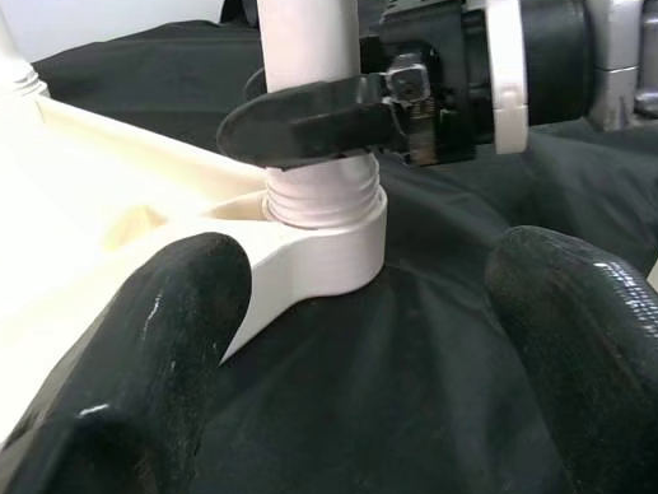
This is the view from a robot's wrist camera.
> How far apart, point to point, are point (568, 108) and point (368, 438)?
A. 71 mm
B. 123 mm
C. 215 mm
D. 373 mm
B
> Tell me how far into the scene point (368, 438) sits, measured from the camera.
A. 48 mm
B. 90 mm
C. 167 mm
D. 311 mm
C
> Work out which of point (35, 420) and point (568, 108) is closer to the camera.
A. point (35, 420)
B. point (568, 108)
A
